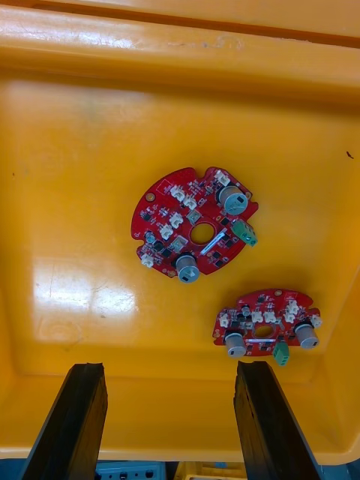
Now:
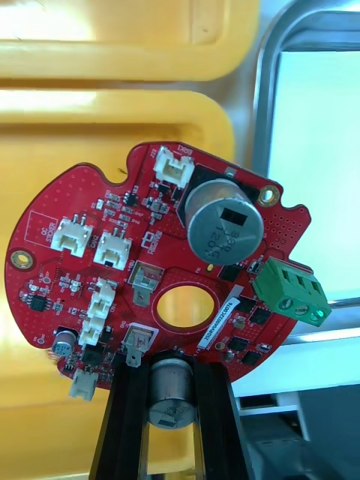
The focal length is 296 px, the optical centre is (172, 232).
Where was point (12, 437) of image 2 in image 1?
[160, 408]
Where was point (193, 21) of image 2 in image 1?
out of view
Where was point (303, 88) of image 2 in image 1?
out of view
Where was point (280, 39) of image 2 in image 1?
out of view
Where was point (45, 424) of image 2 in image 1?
[189, 400]
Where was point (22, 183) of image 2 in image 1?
[250, 155]
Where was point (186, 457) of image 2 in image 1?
[344, 452]
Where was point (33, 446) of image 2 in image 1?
[182, 419]
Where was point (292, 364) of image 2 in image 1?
out of view
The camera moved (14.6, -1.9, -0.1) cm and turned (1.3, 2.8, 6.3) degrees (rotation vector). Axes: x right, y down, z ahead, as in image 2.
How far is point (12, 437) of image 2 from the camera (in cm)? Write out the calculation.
In image 1: (160, 408)
Lens distortion: small
With the camera's turn undone = (160, 408) rotated by (-1.3, -2.8, -6.3) degrees = (165, 419)
Shift in x = 165 − 12 = 153 px
Pixels from centre = 165 − 172 = -7 px
Depth = (focal length × move right − pixels from centre × move ahead) ÷ shift = (296 × 14.6 − (-7) × (-0.1)) ÷ 153 = (4321.6 − 0.7) ÷ 153 = 4320.9 ÷ 153 = 28.2 cm
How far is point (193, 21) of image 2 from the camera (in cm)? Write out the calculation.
In image 1: out of view, so can't triangulate
Estimated depth ≈ 18.5 cm
